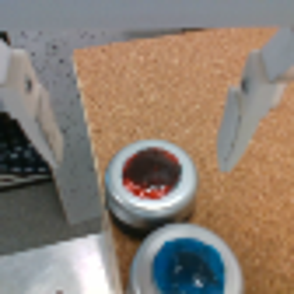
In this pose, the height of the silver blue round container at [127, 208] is 4cm.
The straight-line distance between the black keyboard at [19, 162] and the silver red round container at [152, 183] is 150cm.
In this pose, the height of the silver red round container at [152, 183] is 4cm.
